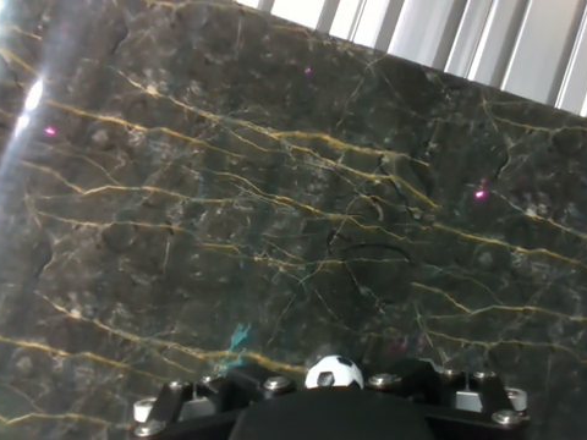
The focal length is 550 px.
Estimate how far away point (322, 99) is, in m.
0.359
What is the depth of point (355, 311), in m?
0.357
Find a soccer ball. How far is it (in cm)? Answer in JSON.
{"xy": [334, 372], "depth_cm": 32.6}
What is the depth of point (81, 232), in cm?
34.6
